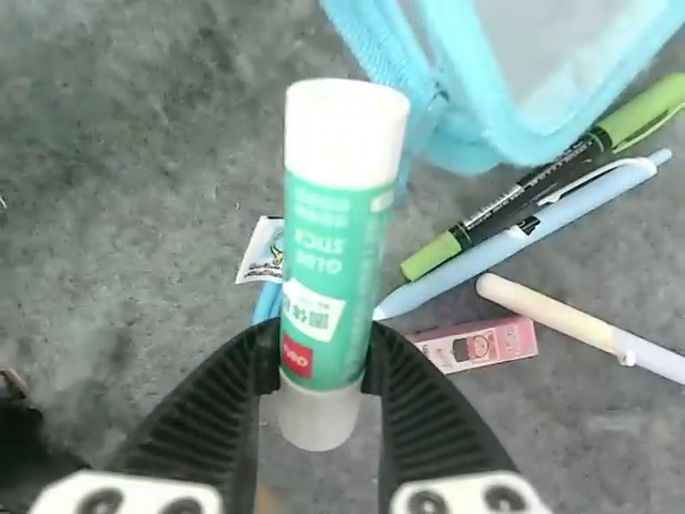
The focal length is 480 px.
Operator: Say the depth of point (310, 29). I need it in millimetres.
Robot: It's roughly 189 millimetres from the lens.
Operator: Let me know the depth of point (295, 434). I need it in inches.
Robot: 5.0 inches from the camera.
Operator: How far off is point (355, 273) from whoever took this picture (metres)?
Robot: I'd say 0.098 metres.
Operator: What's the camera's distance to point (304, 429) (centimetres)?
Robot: About 12.6 centimetres.
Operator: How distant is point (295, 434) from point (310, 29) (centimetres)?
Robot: Looks like 14.9 centimetres.
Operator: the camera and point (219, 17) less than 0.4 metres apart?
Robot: yes
